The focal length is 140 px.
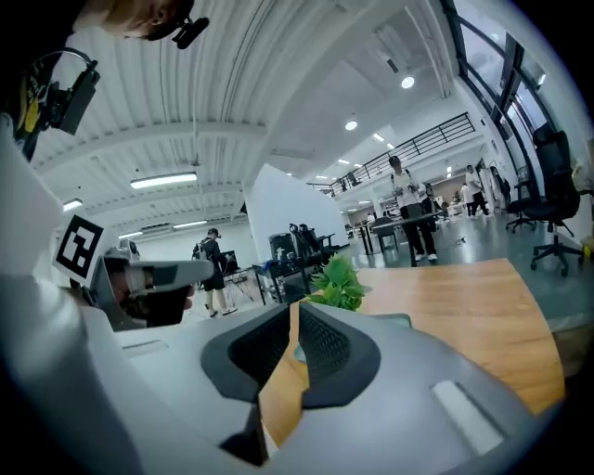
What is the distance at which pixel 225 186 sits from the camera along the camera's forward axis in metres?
3.19

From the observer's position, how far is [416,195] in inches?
63.99

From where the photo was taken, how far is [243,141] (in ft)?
6.63

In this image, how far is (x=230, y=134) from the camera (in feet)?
5.07

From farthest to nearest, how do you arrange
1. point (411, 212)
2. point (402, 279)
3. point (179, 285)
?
point (411, 212) > point (402, 279) > point (179, 285)

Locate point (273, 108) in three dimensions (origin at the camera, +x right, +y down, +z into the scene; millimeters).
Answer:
(-303, -1679, 1449)

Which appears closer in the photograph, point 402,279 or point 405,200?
point 402,279

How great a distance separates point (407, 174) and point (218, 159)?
3.24 m

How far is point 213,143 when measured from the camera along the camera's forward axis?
1.81 metres

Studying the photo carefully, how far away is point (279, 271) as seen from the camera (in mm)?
1735

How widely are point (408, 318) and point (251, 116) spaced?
2.48m

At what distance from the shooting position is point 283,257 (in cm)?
187.0

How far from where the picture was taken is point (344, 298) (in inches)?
13.75

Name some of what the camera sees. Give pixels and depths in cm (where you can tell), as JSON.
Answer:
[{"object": "plant", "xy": [337, 280], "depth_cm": 41.7}, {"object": "tray", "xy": [395, 320]}]

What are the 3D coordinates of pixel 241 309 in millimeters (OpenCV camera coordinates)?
(-1152, 1562, 2642)

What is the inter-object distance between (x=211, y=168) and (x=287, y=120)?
183.0 centimetres

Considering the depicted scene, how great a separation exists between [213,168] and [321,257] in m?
2.74

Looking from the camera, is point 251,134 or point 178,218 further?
point 178,218
